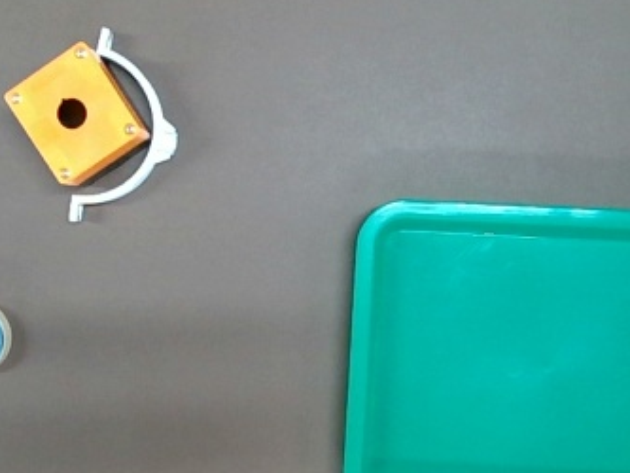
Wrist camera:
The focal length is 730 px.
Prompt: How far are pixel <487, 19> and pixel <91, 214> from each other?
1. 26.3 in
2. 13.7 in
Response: 2

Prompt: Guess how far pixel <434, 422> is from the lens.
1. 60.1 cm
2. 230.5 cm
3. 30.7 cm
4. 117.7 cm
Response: 1

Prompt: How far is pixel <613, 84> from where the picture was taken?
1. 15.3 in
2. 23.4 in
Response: 2

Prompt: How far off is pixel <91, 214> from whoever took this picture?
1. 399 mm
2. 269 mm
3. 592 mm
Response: 3

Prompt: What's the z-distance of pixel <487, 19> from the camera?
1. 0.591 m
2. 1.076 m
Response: 1

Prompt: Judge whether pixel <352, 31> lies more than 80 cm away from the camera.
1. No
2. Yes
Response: 1

